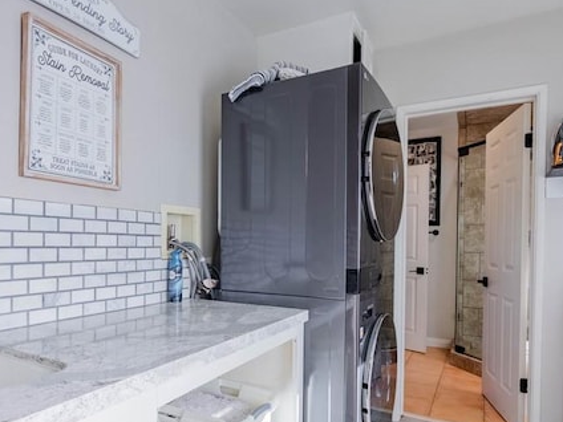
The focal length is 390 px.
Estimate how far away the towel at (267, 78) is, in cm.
168.2
